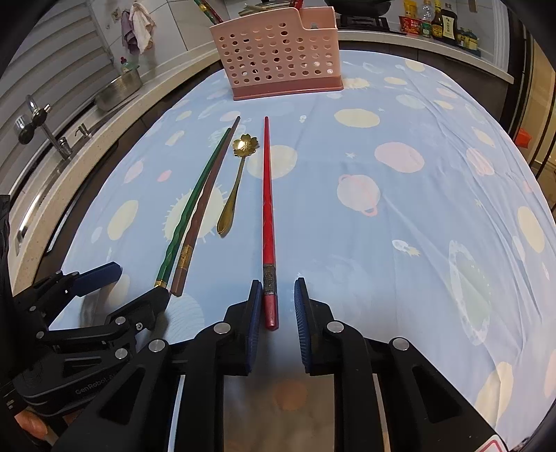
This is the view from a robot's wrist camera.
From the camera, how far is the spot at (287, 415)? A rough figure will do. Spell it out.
nine centimetres

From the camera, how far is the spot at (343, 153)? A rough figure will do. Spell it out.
eighteen centimetres

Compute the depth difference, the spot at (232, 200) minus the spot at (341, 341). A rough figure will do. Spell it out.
eleven centimetres

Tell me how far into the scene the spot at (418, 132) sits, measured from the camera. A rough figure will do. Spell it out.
eighteen centimetres

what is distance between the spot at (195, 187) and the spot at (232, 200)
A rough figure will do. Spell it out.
five centimetres

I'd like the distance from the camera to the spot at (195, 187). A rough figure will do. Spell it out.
twenty centimetres

